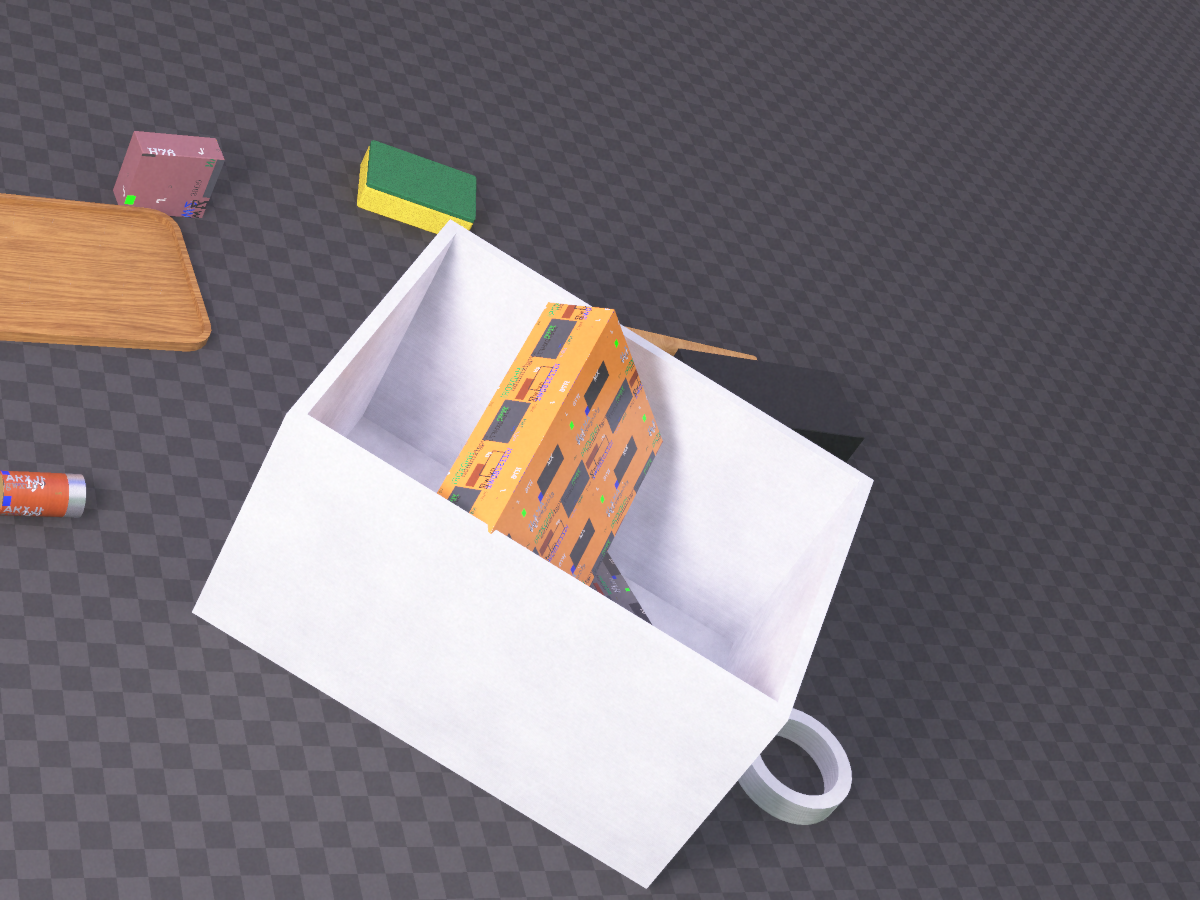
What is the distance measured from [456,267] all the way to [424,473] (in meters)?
0.198

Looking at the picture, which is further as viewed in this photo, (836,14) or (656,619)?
(836,14)

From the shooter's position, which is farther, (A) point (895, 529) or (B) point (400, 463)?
(A) point (895, 529)

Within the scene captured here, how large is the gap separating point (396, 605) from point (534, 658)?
0.106 metres

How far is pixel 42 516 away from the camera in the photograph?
1422 mm

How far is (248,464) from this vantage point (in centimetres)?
156.1

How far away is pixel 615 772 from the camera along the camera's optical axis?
1382mm

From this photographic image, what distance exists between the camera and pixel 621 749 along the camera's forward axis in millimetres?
1368

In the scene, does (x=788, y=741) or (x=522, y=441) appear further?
(x=788, y=741)

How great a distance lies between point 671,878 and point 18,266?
737 mm

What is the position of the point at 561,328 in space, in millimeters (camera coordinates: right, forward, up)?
(-29, 1421, 90)

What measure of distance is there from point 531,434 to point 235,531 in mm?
225

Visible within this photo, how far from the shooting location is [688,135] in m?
2.237

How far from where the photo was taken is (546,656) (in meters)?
1.341

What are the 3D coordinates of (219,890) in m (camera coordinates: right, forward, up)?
(-0.255, 1.279, -0.295)

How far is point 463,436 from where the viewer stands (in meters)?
1.633

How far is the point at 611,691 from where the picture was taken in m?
1.340
